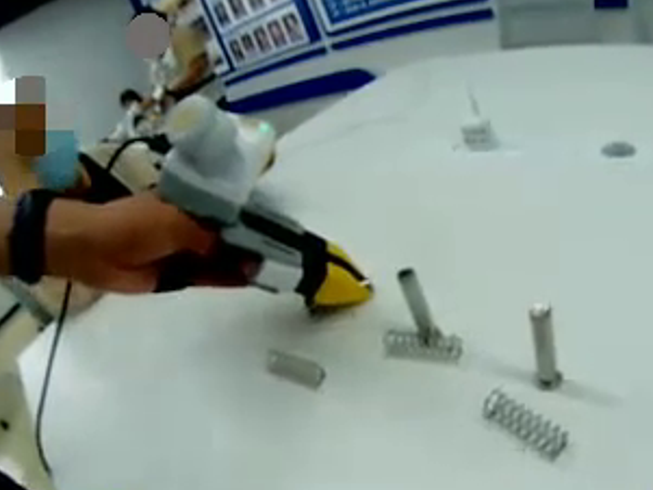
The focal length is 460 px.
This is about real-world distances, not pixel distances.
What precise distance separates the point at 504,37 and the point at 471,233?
173.7 centimetres

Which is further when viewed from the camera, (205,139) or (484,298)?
(484,298)

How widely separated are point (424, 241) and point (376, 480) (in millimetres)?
234

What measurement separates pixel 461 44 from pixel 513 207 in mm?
2178

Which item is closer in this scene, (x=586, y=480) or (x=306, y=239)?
(x=586, y=480)

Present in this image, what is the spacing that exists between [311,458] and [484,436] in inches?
4.18

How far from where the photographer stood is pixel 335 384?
303mm

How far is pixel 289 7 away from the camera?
2814 mm

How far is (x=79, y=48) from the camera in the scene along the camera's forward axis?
3714mm

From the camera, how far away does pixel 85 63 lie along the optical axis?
3.792 metres

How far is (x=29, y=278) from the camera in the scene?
0.264 metres

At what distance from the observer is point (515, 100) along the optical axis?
64.8 centimetres

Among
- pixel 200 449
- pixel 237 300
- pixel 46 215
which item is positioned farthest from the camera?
pixel 237 300

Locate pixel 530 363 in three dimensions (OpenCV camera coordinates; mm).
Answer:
(122, 70, 248)

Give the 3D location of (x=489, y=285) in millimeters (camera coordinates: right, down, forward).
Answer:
(121, 29, 323)

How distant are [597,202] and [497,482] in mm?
273

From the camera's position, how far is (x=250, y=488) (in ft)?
0.833

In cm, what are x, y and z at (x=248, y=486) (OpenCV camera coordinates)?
(-5.4, 15.0, 25.6)

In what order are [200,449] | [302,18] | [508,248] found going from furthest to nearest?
1. [302,18]
2. [508,248]
3. [200,449]

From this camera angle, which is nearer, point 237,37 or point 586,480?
point 586,480

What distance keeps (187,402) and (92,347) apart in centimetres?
24.8

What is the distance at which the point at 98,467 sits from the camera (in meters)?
0.326

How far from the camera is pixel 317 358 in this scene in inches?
13.12
